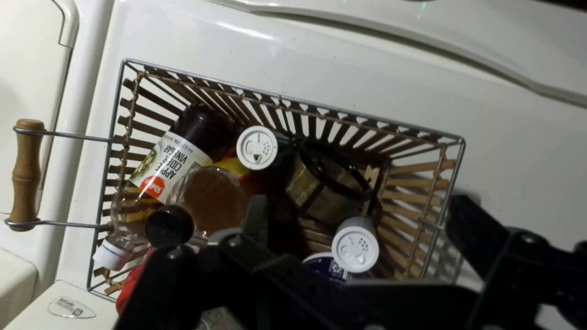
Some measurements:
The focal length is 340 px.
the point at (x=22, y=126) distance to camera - 302 millimetres
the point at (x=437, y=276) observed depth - 398 millimetres
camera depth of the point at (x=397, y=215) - 377 millimetres
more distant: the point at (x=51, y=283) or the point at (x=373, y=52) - the point at (x=51, y=283)
